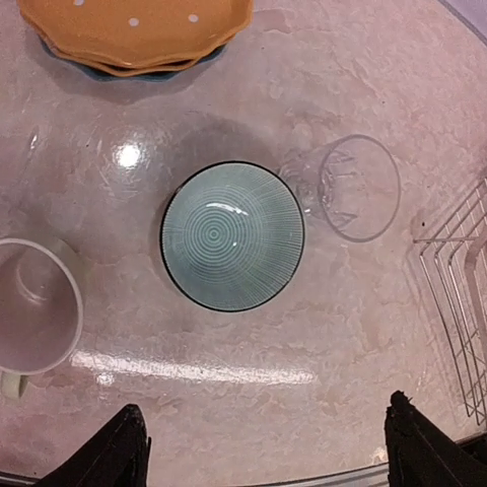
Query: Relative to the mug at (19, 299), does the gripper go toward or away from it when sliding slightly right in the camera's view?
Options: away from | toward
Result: away from
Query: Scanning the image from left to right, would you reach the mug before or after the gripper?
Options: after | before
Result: before
